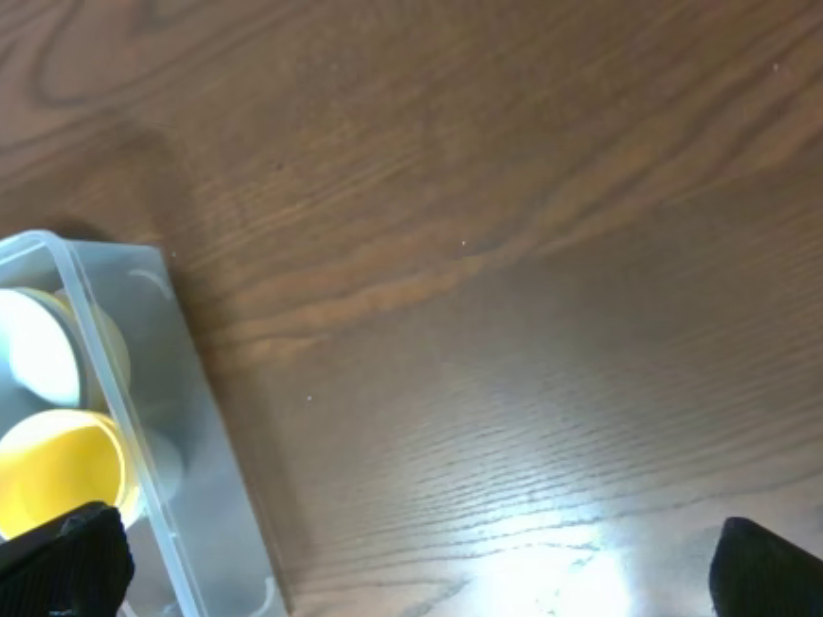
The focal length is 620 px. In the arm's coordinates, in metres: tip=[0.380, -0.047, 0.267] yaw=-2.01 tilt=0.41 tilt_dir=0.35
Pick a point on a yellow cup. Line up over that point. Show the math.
Yellow cup: at (59, 468)
Going straight down, the gripper lands at: (554, 334)
Offset right in the picture ≈ -0.279 m
Offset up in the picture ≈ -0.084 m
Picture right, in the arm's axes = (cos(yaw), sin(yaw)) = (cos(-2.01), sin(-2.01)) = (-0.425, -0.905)
Picture up, in the arm's axes = (-sin(yaw), cos(yaw)) = (0.905, -0.425)
Move = offset right · picture right + offset up · picture up = -0.279 · (-0.425, -0.905) + (-0.084) · (0.905, -0.425) = (0.043, 0.288) m
Target = tip + move = (0.380, -0.047) + (0.043, 0.288) = (0.423, 0.241) m
Length of the move = √(0.043² + 0.288²) = 0.291 m
Lined up before moving (within 0.02 m)? 0.291 ≥ 0.02, so no
